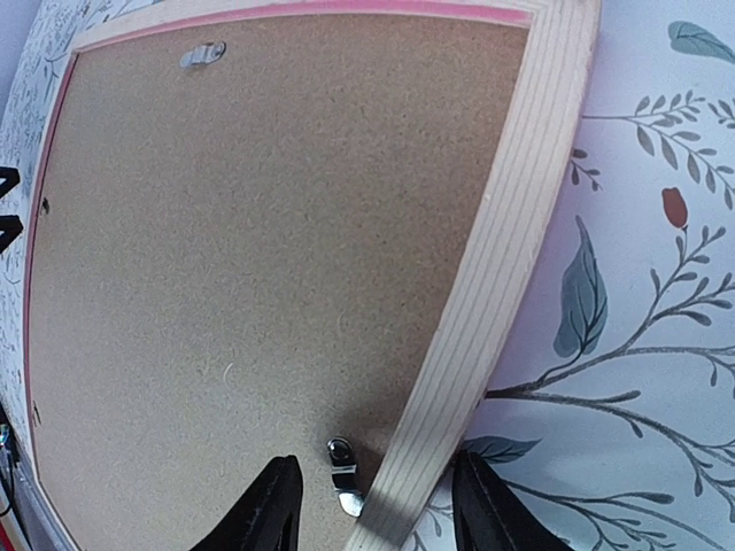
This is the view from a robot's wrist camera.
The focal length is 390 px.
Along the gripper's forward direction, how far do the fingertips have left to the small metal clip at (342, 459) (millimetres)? 10
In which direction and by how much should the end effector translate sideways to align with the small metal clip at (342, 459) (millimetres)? left by 9
